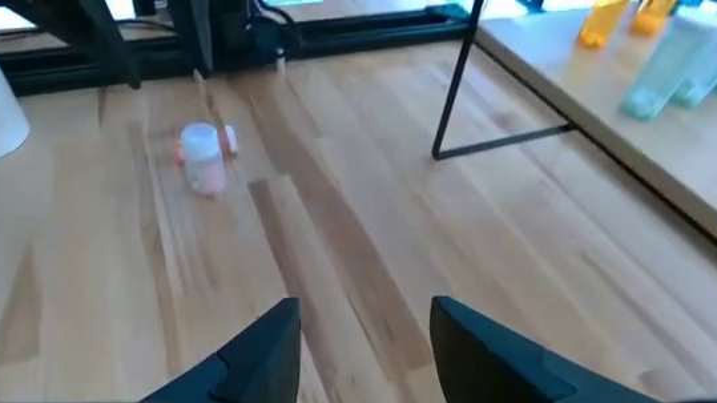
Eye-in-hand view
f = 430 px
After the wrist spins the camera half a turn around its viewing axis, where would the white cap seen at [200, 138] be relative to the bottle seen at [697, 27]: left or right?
right

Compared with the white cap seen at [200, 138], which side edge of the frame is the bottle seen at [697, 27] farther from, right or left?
left

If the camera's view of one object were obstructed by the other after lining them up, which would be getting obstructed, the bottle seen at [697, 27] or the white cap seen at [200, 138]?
the white cap

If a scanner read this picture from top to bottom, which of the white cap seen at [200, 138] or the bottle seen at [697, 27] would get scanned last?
the white cap

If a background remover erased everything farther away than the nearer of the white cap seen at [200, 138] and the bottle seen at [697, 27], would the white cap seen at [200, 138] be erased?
yes

